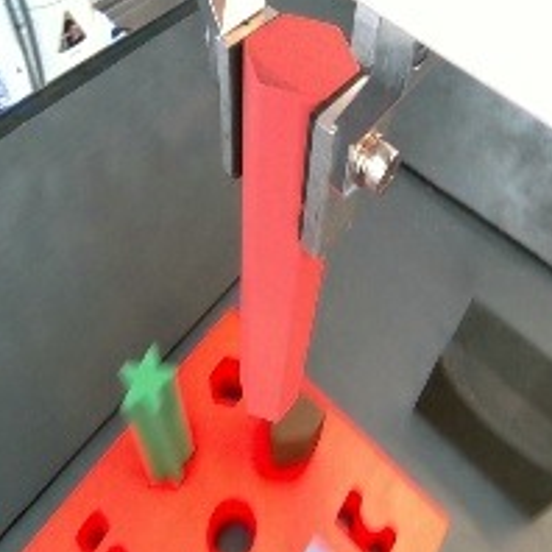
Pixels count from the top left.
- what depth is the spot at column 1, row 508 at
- 13.9in
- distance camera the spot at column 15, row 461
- 14.1in
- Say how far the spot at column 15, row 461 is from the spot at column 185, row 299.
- 7.4in
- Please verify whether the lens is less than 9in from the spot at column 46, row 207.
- No
